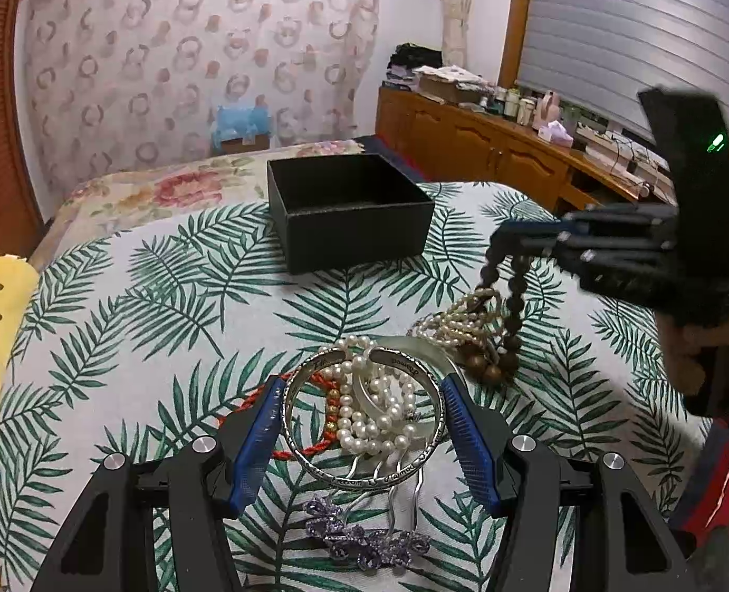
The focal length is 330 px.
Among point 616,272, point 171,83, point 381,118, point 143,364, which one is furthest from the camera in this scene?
point 381,118

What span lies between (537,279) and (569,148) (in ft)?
4.510

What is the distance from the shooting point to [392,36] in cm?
175.1

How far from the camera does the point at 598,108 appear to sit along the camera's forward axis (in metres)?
1.168

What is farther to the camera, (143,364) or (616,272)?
(143,364)

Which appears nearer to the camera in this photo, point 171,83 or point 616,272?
point 616,272

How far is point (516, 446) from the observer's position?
7.1 cm

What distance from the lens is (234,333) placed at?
213 mm

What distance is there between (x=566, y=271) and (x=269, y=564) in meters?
0.206

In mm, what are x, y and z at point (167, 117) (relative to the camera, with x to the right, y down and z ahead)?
(-1196, -1085, 1486)

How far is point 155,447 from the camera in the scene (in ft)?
0.471

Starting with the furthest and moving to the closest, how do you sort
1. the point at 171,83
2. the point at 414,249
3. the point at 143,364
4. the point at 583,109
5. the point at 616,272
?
the point at 171,83 → the point at 583,109 → the point at 414,249 → the point at 143,364 → the point at 616,272

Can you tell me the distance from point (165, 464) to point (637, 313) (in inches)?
17.00

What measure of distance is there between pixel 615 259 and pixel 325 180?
0.973 feet

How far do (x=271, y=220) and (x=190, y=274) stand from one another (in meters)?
0.109

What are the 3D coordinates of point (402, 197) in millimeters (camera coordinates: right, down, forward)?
(38, -99, 314)

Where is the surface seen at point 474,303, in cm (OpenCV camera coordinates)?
(7.7, 0.5, 22.0)

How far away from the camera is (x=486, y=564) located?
0.378 ft

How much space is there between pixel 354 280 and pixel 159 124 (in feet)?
6.615

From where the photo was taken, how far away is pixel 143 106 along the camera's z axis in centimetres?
135.2

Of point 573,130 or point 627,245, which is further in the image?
point 573,130

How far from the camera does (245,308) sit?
0.762 feet

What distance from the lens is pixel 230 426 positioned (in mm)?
82
